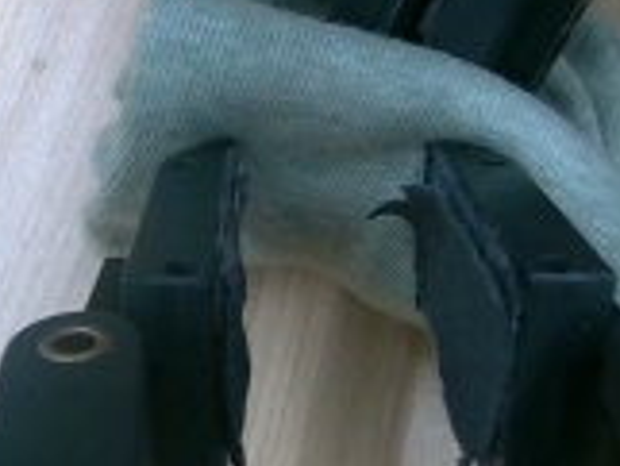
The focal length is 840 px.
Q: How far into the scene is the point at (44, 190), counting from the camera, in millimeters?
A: about 144 mm
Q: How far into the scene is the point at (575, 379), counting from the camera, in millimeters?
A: about 71 mm
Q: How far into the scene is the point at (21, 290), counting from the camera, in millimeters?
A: about 139 mm
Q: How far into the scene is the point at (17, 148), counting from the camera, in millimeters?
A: about 146 mm
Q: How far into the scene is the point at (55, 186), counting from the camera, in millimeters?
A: about 144 mm
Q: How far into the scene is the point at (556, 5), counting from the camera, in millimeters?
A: about 94 mm
